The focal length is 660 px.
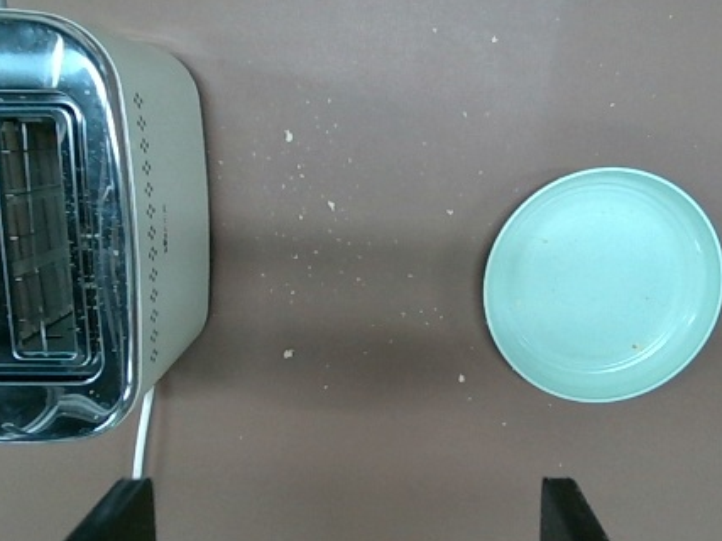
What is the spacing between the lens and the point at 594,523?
125mm

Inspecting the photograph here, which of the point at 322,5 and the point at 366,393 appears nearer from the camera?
the point at 322,5

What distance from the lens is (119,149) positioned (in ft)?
1.188

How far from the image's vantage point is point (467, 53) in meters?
0.509

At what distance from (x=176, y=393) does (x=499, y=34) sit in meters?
0.407

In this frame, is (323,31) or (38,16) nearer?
(38,16)

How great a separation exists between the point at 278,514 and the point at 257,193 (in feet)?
0.963

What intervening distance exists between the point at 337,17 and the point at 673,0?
0.265 metres

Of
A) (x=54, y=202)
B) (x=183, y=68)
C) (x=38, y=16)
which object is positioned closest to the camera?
(x=38, y=16)

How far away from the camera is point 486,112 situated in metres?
0.519

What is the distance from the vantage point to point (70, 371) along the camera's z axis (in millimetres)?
388

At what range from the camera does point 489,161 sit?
0.528 metres

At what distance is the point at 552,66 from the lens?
0.509 metres

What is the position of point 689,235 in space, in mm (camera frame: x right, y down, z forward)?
(270, -28, 524)

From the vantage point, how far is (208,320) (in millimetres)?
568

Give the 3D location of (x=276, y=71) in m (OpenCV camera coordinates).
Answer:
(-0.067, -0.158, 0.519)

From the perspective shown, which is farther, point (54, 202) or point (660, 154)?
point (660, 154)

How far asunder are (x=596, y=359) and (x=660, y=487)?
14.3 centimetres

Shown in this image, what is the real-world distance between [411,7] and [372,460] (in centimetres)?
38.7

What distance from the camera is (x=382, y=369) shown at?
572 millimetres

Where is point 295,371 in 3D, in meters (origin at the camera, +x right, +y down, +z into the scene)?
(-0.057, 0.087, 0.576)

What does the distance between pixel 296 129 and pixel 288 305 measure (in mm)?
148

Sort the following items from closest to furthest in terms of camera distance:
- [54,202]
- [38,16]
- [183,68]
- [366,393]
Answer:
[38,16] → [54,202] → [183,68] → [366,393]
